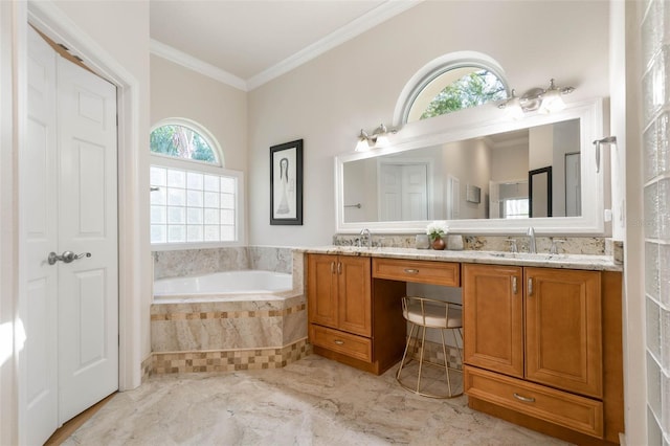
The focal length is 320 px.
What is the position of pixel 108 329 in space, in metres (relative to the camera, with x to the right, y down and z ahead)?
(-1.50, 0.70, 2.11)

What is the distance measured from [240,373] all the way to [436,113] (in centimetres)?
261

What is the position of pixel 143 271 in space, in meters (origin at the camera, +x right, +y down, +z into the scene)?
(-1.42, 0.36, 2.37)

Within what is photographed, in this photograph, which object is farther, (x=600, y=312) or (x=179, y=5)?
(x=179, y=5)

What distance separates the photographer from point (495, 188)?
229cm

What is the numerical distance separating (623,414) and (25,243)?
2710 mm

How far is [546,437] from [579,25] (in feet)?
7.89

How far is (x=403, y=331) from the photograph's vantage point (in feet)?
8.77

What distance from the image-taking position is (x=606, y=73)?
1898mm

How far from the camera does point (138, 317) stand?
2254mm

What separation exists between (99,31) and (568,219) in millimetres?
3107

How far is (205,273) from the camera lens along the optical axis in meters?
3.75

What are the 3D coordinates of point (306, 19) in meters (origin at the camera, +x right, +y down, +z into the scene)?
(-0.27, -1.91, 3.00)

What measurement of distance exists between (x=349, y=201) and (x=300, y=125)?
1.13 m

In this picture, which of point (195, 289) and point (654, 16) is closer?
point (654, 16)

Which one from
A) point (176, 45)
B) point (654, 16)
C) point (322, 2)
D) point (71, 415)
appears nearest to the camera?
point (654, 16)

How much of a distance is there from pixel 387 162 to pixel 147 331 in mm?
2376

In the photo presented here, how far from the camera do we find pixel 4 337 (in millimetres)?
1234

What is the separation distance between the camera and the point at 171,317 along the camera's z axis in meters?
2.48

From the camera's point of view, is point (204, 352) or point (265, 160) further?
point (265, 160)

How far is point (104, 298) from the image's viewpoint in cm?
209

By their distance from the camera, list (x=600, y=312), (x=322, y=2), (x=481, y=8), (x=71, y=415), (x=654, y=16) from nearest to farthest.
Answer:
(x=654, y=16)
(x=600, y=312)
(x=71, y=415)
(x=481, y=8)
(x=322, y=2)

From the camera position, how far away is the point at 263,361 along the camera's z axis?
2.53 metres
